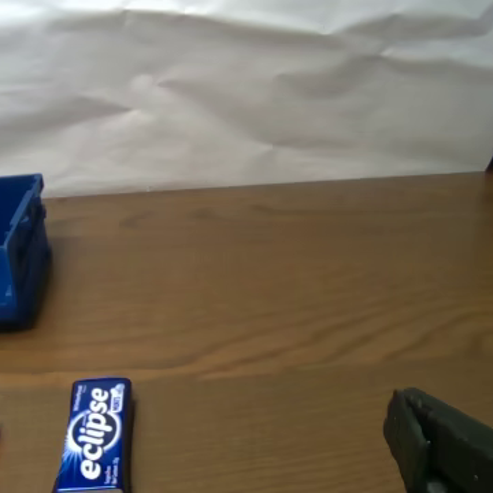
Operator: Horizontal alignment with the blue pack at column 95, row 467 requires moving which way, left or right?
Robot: I'm going with left.
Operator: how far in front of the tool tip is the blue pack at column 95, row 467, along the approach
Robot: About 8.6cm, forward only.
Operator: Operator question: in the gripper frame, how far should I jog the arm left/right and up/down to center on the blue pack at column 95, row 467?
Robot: Move 5.0cm to the left and 14.8cm down.
